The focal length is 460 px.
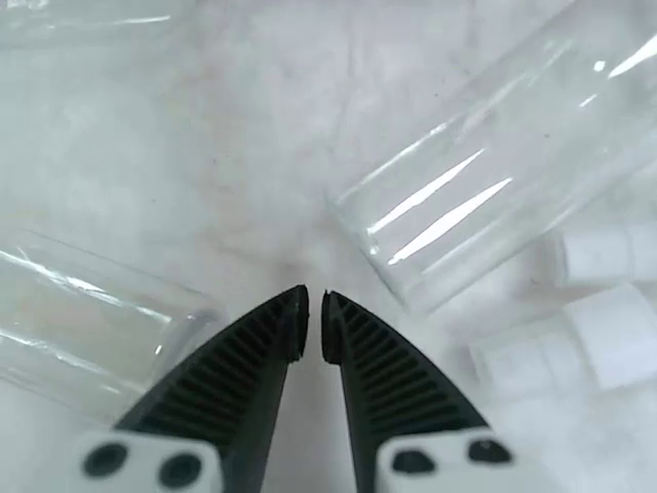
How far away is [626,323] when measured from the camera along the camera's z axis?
131mm

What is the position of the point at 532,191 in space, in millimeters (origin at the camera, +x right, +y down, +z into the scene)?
(62, -18, 147)

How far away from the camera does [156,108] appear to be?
0.171 m

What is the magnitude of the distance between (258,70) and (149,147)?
49mm

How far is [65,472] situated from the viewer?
7.2 centimetres

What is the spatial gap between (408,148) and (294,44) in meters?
0.055

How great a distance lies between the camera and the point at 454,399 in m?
0.093

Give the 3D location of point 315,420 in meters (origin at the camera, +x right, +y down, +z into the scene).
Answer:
(-0.007, 0.058, 0.154)

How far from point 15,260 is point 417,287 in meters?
0.151

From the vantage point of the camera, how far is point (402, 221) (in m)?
0.153

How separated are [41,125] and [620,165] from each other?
0.674ft

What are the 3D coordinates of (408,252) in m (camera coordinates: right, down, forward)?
(0.023, 0.002, 0.152)

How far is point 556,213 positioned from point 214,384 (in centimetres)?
11.5

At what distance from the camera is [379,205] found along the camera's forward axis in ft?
0.510

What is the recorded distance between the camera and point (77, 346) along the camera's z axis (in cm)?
17.2

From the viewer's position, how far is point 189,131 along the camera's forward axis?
168 millimetres

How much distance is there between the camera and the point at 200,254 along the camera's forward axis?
16.6 centimetres
